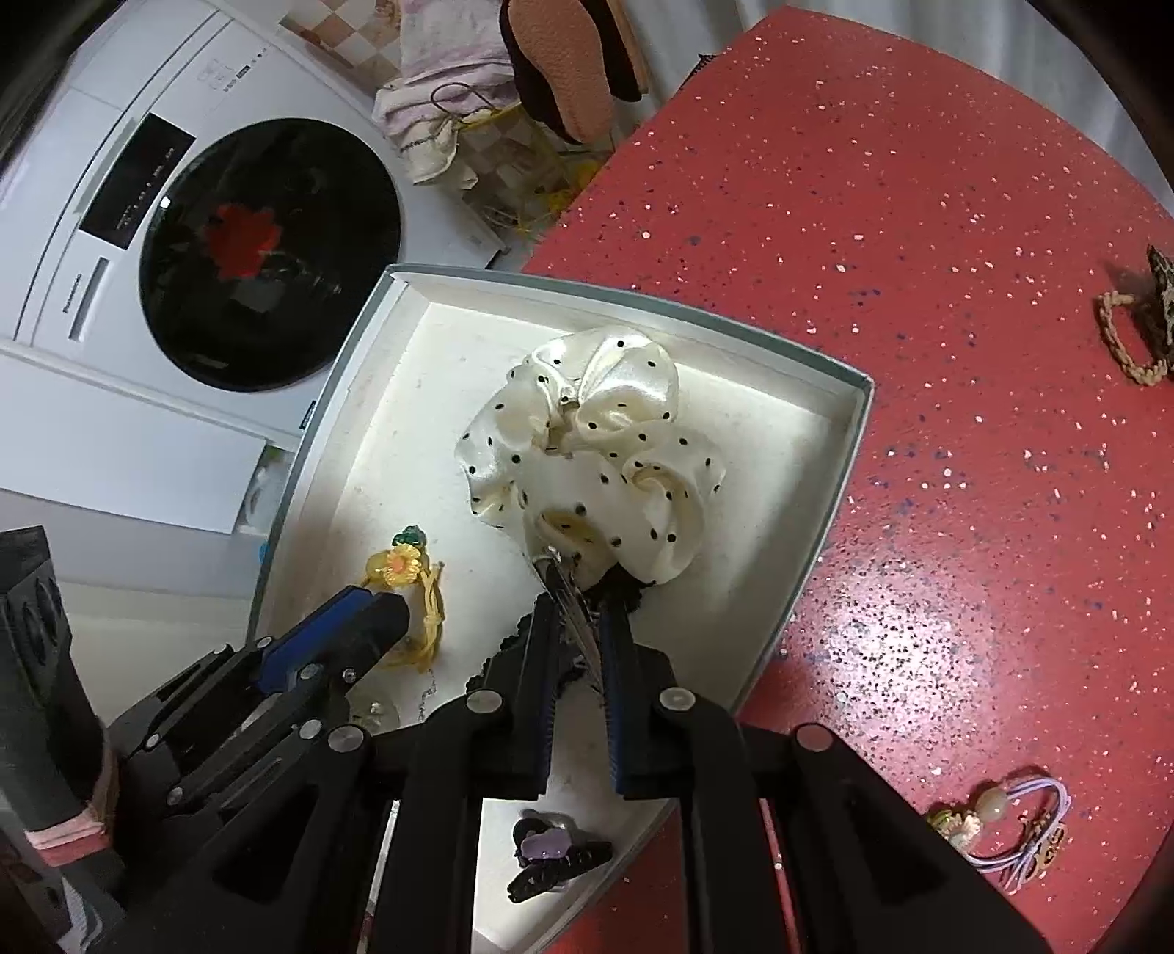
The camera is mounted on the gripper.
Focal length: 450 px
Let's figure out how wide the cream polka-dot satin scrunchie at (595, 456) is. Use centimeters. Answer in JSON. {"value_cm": 7.7}
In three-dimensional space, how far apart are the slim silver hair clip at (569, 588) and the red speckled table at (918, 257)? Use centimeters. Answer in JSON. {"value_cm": 18.5}
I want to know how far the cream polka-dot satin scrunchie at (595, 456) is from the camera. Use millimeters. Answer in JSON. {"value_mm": 112}
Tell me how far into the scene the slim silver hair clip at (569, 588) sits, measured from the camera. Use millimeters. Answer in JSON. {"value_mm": 126}
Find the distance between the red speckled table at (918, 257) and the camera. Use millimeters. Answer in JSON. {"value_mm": 122}
